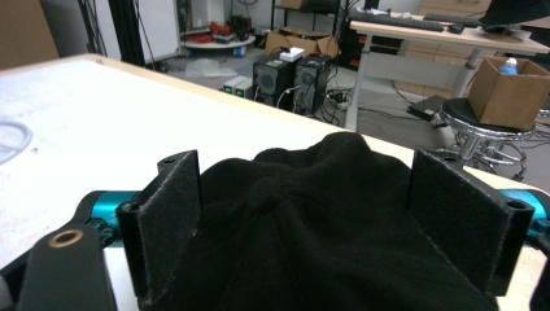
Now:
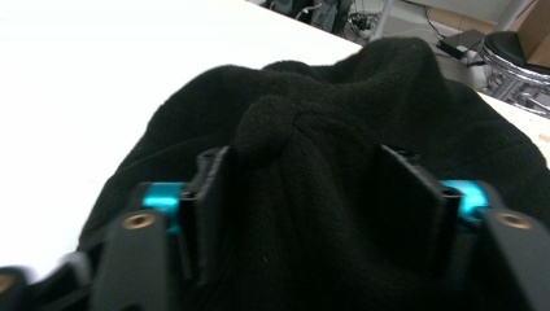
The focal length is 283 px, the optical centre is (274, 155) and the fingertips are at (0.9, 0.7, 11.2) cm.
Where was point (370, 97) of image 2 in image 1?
[320, 175]
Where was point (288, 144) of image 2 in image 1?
[278, 202]
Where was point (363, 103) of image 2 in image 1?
[316, 178]
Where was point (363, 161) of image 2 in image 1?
[319, 208]
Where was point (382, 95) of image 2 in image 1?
[326, 172]
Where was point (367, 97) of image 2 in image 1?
[318, 175]
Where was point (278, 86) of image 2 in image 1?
[269, 171]
